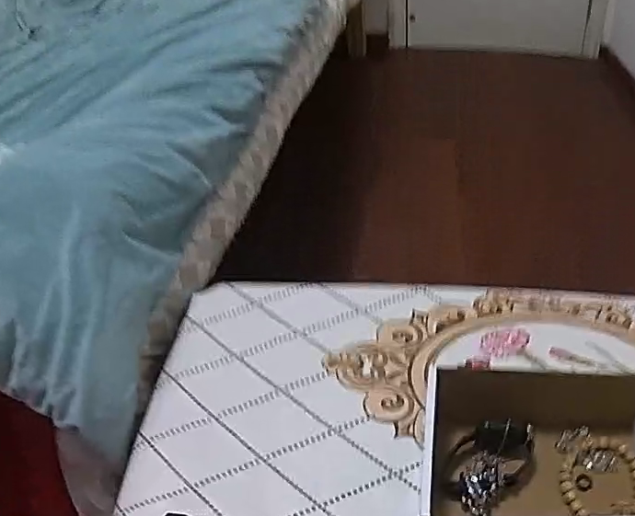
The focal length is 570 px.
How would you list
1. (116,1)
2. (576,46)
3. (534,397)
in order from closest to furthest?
(534,397), (116,1), (576,46)

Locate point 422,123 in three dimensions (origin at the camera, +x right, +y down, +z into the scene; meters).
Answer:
(0.338, -0.458, 1.849)

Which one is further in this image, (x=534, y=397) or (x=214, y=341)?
(x=214, y=341)

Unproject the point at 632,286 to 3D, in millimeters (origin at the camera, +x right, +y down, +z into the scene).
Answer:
(733, 49, 1179)

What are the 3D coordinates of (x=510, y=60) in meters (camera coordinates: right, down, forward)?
(0.806, -0.906, 2.307)

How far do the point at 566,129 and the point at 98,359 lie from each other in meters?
1.762

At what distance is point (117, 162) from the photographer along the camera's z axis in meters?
0.555

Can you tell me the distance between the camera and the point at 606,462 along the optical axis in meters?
0.387

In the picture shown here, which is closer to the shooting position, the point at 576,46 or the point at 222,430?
the point at 222,430

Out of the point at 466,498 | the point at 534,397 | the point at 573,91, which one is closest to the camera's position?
the point at 466,498

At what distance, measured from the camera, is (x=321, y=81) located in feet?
7.250

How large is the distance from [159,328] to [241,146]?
12.60 inches

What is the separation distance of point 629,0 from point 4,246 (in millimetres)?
2364

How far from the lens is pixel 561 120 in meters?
1.833

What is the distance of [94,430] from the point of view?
447mm

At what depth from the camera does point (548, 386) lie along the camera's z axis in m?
0.394

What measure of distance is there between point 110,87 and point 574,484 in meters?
0.788

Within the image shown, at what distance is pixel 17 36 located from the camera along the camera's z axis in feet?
5.078

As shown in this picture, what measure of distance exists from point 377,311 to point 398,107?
155.0 centimetres

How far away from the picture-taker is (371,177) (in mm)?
1613

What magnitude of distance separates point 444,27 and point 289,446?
234.1 centimetres

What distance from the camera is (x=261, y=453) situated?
44.5 centimetres

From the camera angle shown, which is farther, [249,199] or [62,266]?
[249,199]
